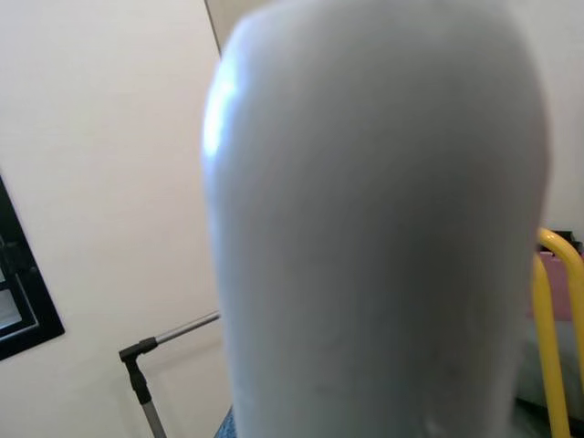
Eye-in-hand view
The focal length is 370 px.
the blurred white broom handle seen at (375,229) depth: 3.3 in
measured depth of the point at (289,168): 3.4 in
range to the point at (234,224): 4.1 in
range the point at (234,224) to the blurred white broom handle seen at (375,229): 1.6 in
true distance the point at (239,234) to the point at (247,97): 1.6 in
